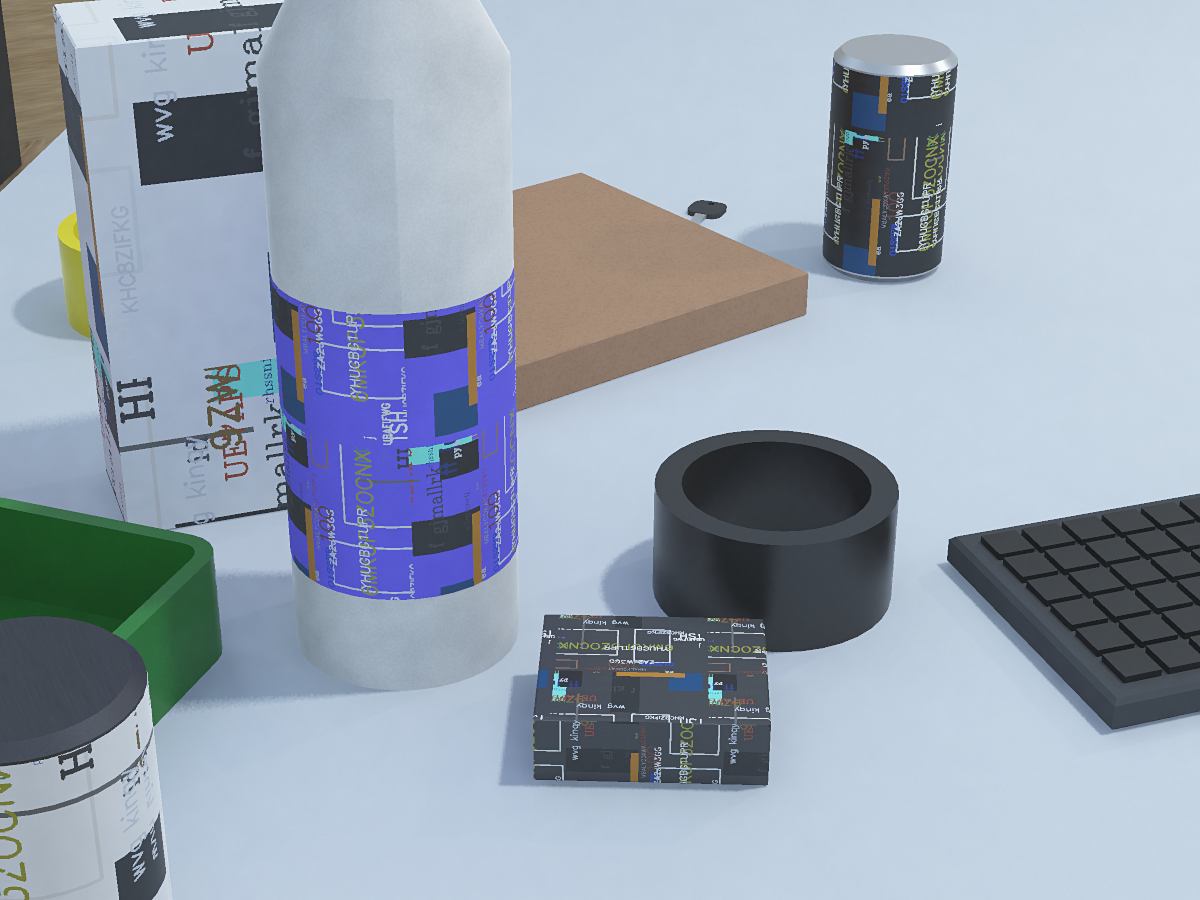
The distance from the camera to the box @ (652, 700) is 29 inches.
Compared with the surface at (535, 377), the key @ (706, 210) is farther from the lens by 9 inches.
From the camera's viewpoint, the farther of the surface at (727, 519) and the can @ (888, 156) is the can @ (888, 156).
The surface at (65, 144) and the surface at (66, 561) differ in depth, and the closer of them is the surface at (66, 561).
